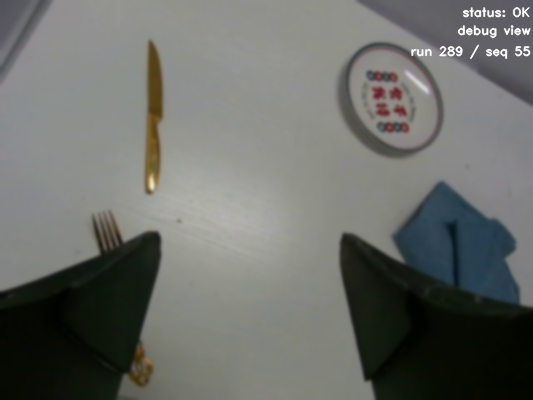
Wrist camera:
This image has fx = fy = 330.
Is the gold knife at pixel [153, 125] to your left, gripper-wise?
yep
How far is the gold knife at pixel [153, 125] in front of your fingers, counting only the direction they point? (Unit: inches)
approximately 10.6 inches
